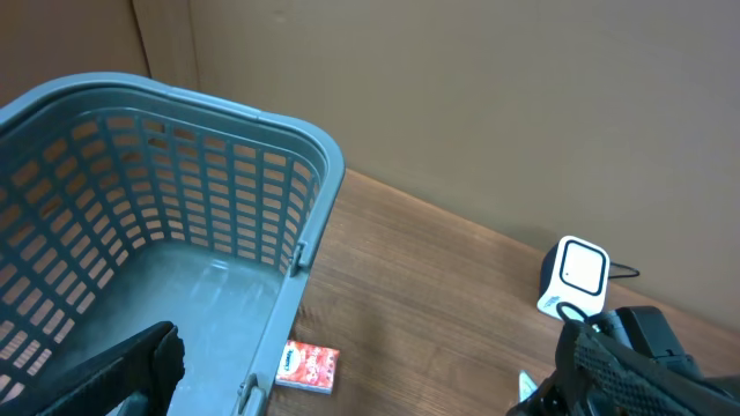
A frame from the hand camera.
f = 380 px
<question>What three-part shift, in the hand's frame, reaches the red packet?
1. 0.080 m right, then 0.318 m down, then 0.265 m forward 2. 0.080 m right, then 0.318 m up, then 0.265 m forward 3. 0.080 m left, then 0.318 m up, then 0.265 m forward 4. 0.080 m left, then 0.318 m down, then 0.265 m forward</question>
<answer>4. 0.080 m left, then 0.318 m down, then 0.265 m forward</answer>
